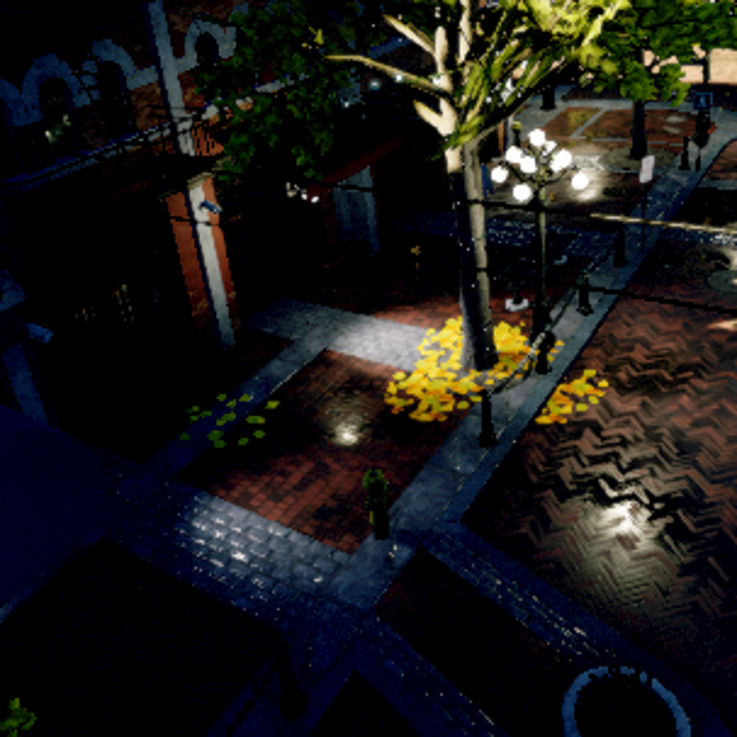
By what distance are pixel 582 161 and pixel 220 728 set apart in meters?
16.9

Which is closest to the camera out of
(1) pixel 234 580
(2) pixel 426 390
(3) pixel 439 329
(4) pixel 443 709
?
(4) pixel 443 709

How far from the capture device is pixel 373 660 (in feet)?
28.0

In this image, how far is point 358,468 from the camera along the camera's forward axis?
1112cm

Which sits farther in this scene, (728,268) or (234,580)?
(728,268)

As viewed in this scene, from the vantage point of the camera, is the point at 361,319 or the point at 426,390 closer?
the point at 426,390

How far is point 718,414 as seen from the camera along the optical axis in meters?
11.4

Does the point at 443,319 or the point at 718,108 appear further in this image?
the point at 718,108

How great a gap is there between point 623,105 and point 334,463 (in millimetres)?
18584

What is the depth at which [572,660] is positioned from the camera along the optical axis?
831cm

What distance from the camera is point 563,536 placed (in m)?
9.85

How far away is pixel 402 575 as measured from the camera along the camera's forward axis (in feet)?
31.1

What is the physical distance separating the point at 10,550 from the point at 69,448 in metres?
0.76

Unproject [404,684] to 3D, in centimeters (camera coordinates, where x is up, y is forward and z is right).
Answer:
(-308, 830, 36)

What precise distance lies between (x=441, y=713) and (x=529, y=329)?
23.7 ft

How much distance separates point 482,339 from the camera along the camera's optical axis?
12.4m

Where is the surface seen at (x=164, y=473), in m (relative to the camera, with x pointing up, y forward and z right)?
(-1.43, 11.46, -2.94)

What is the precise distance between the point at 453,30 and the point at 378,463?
5.85 m

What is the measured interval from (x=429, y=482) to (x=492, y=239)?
7817mm

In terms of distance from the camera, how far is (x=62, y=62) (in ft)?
33.4

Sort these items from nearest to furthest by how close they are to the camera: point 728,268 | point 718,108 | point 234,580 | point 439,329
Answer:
point 234,580
point 439,329
point 728,268
point 718,108

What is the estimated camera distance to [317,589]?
30.8 ft

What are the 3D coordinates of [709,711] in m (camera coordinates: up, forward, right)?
(-3.07, 7.72, 3.12)
